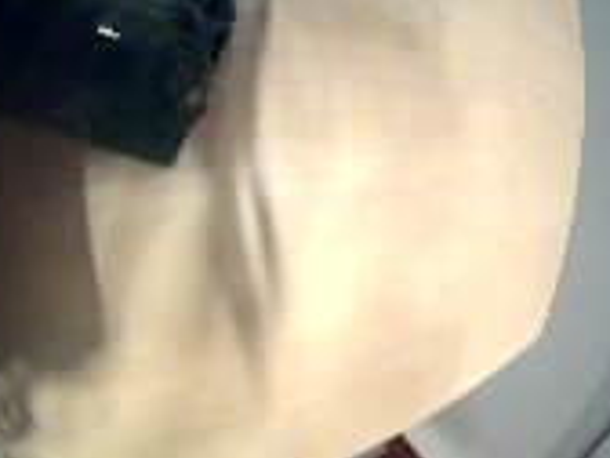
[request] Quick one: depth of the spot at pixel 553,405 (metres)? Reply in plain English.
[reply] It's 0.45 metres away.
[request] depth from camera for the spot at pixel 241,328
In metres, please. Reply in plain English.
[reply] The spot at pixel 241,328 sits about 0.07 metres away.
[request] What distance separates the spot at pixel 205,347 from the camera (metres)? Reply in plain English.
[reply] It's about 0.07 metres away.
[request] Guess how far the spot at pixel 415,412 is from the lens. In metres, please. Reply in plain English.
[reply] Approximately 0.11 metres.
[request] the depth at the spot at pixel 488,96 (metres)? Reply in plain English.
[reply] The spot at pixel 488,96 sits about 0.07 metres away.
